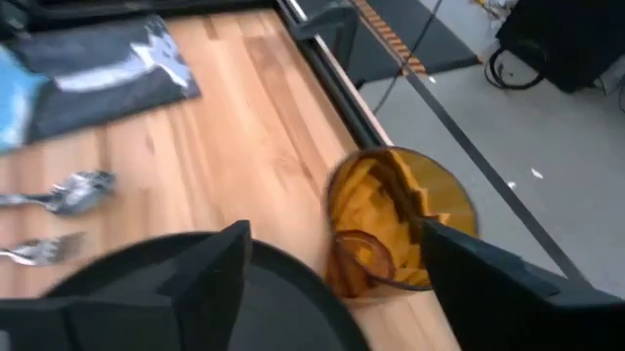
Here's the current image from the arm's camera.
[request] Sweeping your eyes across this photo in one direction, from which side, left or right, should you start so that the spoon located at <76, 194> is seen before the cup located at <394, 190>?
(A) left
(B) right
[reply] A
[request] To move the view from the fork located at <46, 252> over to the cup located at <394, 190>, should the camera pan right or left?
(A) right
(B) left
[reply] A
[request] With the gripper at the image centre, which of its sides is more likely to bump the fork located at <46, 252>, left or right?
(A) left
(B) right
[reply] A
[request] In the picture, is moving to the spoon located at <76, 194> from the centre a move towards or away from the left edge?
(A) away from
(B) towards
[reply] B
[request] If you slide a sheet of paper down over the printed photo from its top edge, which of the fork located at <46, 252> or the cup located at <394, 190> gets hidden first?
(A) the fork
(B) the cup
[reply] B
